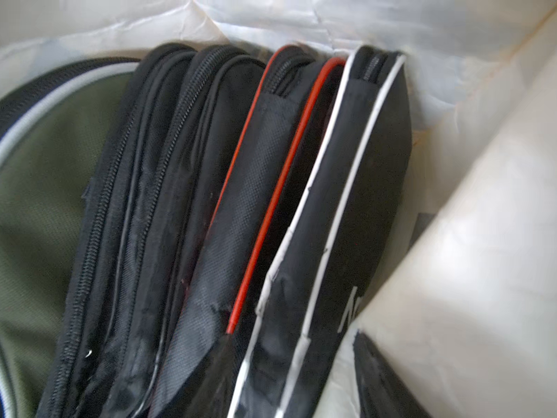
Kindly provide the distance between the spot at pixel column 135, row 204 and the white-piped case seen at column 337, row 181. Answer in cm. Around 10.3 cm.
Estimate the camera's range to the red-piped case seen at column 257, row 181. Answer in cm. The depth is 11.0 cm.
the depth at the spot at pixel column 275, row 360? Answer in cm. Looks like 9.0 cm.
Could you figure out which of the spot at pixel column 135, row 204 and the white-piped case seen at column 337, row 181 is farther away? The spot at pixel column 135, row 204.
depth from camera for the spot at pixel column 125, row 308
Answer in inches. Roughly 5.2 in from the viewpoint.
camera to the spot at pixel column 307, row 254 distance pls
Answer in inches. I'd say 3.6 in.
